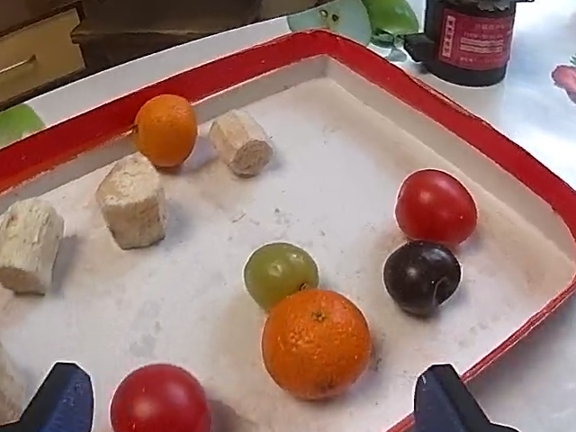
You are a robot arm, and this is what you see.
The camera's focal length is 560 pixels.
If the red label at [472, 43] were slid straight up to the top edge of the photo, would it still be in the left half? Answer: No
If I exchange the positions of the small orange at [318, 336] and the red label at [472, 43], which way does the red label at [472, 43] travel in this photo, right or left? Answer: Left
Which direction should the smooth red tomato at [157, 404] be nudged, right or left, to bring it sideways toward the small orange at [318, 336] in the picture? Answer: Right
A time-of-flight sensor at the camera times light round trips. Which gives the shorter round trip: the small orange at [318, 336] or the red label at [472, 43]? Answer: The small orange
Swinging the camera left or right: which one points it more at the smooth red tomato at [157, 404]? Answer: Left
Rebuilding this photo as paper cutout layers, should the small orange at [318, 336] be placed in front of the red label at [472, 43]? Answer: Yes
